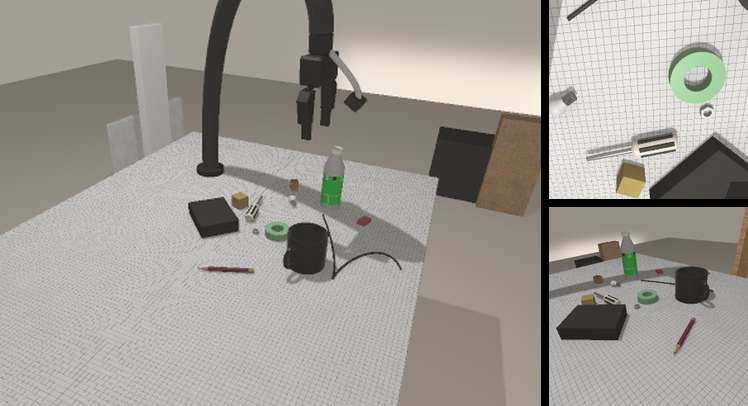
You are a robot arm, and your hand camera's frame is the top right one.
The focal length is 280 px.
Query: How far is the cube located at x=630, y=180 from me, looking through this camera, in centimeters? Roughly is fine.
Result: 38 cm
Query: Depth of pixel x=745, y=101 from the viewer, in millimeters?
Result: 383 mm
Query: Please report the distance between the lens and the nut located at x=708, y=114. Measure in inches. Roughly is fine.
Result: 15 in
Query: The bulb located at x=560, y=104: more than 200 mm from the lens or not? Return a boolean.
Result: true
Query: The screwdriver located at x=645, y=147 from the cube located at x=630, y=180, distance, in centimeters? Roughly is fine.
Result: 5 cm
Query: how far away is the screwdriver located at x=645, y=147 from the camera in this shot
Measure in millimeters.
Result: 375 mm
